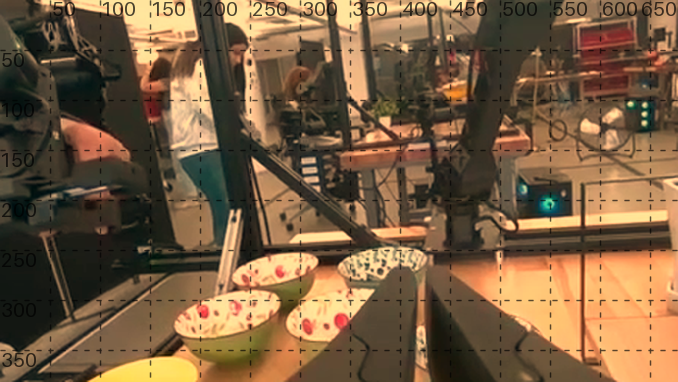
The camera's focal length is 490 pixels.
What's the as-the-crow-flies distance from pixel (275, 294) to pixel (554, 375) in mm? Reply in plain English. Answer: Estimated: 619 mm.
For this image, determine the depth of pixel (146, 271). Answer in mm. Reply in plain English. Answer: I'd estimate 983 mm.
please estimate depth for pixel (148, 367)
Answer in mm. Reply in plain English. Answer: Pixel (148, 367) sits about 491 mm away.
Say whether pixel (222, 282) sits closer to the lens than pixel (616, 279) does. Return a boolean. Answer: False
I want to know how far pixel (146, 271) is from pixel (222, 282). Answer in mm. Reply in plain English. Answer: Approximately 266 mm.
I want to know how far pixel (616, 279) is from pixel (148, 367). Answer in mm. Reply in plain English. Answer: About 563 mm.
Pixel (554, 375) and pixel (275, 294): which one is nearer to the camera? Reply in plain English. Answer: Pixel (554, 375) is closer.
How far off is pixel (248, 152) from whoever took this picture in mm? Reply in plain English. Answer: 853 mm.
